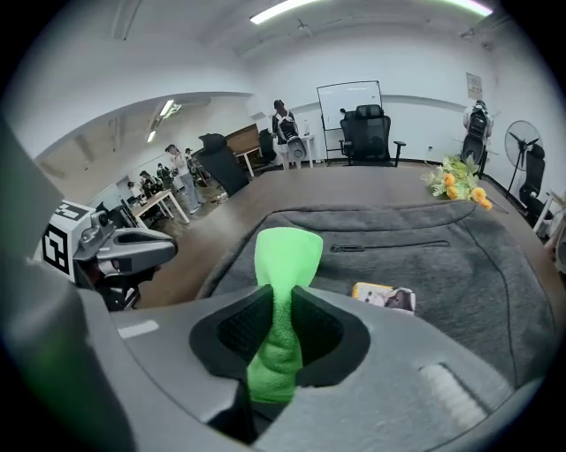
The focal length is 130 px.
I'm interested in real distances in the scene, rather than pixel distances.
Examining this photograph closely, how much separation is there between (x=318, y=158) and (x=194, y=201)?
129.45 inches

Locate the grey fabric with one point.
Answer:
(442, 265)

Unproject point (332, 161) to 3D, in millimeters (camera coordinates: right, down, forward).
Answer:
(1199, -1472, 2996)

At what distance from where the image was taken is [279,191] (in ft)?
1.66

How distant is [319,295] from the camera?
3.14 inches

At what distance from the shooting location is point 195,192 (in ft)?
9.40

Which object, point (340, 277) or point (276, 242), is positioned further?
point (340, 277)

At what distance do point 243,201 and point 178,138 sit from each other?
6.98 m

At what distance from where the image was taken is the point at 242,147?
12.525 ft

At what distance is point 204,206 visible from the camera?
9.613 ft

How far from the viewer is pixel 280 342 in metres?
0.09

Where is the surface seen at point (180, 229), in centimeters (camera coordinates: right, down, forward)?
(-205.1, 17.6, 230.7)

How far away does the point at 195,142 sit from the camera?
4.31m

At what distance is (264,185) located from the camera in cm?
59.6

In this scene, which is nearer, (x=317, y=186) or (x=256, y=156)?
(x=317, y=186)

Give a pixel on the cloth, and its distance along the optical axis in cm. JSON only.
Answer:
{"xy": [287, 252], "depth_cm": 11.6}

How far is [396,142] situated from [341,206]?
1.55 meters

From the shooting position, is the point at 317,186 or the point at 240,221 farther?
the point at 317,186

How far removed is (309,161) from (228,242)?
3.47 m
